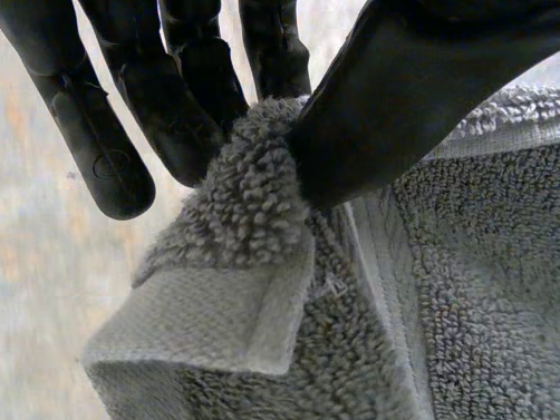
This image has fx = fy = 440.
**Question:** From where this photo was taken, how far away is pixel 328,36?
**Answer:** Approx. 74.2 cm

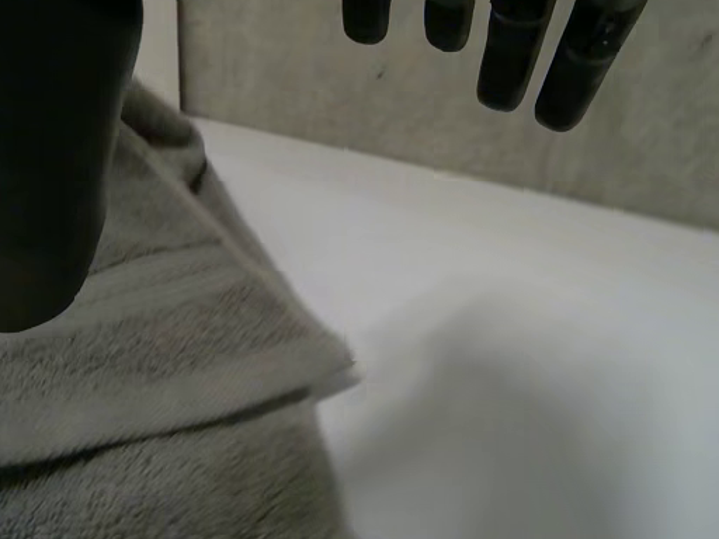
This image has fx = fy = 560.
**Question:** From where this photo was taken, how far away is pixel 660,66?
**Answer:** Approx. 46.5 cm

